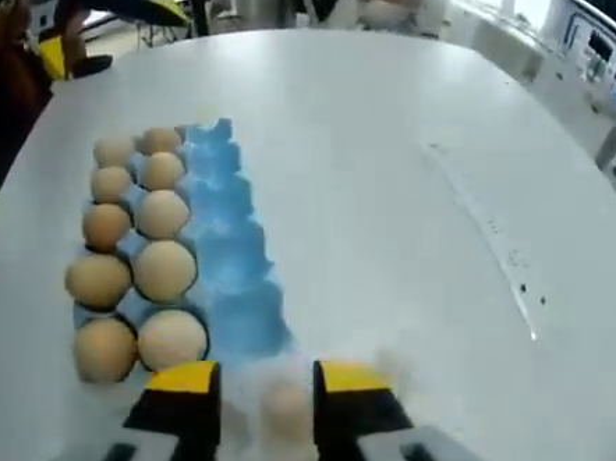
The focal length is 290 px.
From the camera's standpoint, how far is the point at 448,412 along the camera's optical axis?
6.45 inches

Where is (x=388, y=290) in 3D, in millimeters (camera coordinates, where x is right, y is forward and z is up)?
(63, 218, -46)

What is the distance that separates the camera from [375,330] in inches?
6.86

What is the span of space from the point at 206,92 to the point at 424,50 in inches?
22.35

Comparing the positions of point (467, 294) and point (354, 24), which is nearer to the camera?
point (467, 294)

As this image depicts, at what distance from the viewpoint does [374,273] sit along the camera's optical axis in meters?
0.226

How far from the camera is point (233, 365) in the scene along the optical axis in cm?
14.9

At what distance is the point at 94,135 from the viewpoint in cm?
30.0

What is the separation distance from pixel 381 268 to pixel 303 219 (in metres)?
0.077

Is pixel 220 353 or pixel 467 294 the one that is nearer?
pixel 220 353

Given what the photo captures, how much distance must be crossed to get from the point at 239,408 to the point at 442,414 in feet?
0.464

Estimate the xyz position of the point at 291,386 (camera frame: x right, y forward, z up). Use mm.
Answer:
(-6, 146, -86)

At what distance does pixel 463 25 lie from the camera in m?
2.212

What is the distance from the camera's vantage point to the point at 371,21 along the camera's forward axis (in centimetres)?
162.5

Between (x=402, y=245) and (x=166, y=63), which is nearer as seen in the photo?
(x=402, y=245)

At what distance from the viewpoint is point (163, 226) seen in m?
0.178

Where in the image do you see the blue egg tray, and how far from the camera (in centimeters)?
[222,287], 17.8 centimeters

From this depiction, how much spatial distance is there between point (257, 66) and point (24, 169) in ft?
1.330
